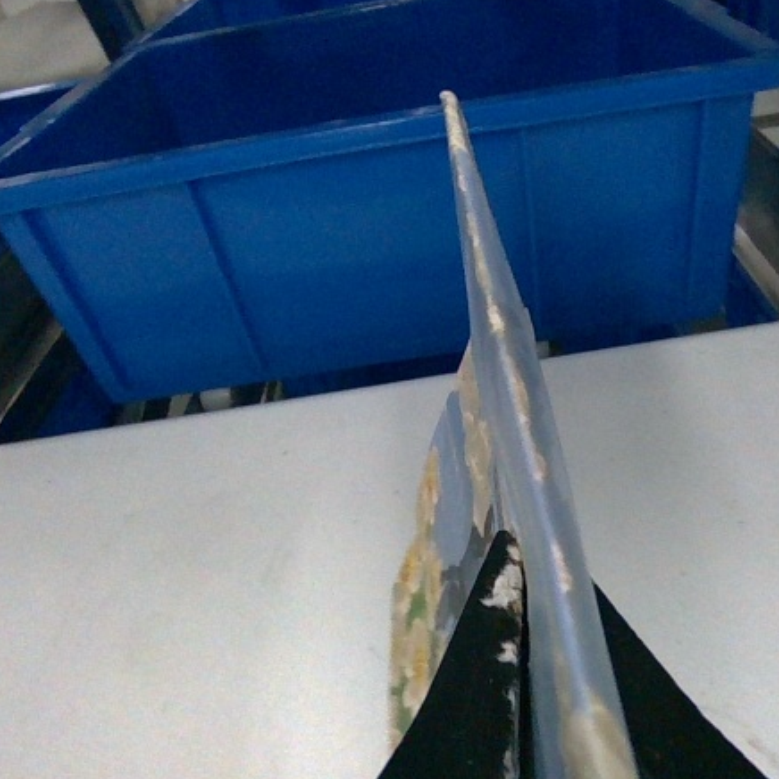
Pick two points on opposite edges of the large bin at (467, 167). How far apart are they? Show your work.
True span ~ 43.6 cm
Opposite edges: (4, 234), (747, 127)
Span in pixels = sqrt((747 - 4)**2 + (234 - 127)**2) = 751 px
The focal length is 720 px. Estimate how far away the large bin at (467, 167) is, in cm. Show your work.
Distance from the camera = focal length * true span / span in pixels = 720 * 43.6 / 751 = 41.8 cm
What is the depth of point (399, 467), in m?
0.385
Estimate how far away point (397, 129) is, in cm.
38.2
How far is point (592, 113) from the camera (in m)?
0.384
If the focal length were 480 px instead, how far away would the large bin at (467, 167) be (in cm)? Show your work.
Distance from the camera = focal length * true span / span in pixels = 480 * 43.6 / 751 = 27.9 cm
